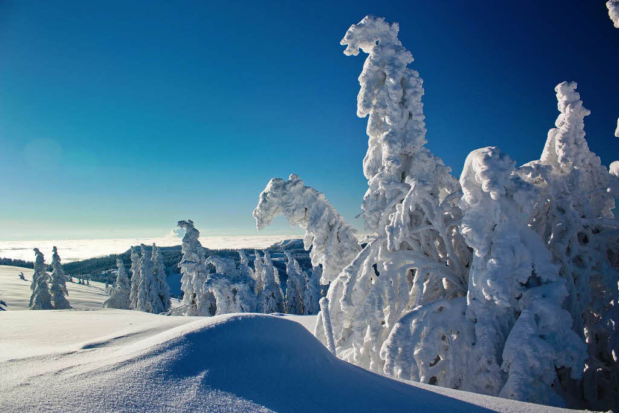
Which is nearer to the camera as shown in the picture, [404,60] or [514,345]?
[514,345]

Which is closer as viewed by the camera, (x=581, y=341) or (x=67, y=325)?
(x=581, y=341)

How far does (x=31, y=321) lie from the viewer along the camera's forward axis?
24.8 ft

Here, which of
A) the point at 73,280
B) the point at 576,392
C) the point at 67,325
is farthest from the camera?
the point at 73,280

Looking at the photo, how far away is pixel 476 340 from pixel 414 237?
233 cm

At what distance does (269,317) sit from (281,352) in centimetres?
52

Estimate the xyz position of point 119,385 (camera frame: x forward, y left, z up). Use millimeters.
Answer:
(2229, 1381, -1304)

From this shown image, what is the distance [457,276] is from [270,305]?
2657cm

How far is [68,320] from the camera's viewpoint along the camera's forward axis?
317 inches

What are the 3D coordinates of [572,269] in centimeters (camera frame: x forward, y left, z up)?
(564, -486, -117)

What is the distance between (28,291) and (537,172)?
55.6 metres

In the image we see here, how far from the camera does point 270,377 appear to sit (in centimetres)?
256

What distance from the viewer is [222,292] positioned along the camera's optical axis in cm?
1496

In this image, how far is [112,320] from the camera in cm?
823

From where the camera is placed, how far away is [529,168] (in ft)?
20.6

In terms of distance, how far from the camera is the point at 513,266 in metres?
4.45

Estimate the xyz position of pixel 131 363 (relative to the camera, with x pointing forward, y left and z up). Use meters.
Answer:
(2.51, 1.46, -1.29)

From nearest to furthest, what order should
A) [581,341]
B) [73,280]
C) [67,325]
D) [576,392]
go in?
[581,341]
[576,392]
[67,325]
[73,280]

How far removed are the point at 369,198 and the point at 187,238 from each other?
17356mm

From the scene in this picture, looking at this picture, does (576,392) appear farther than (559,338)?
Yes

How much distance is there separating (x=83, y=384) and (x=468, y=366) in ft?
16.4

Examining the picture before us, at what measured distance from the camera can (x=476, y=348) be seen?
4.67 m

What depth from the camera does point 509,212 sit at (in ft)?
15.1
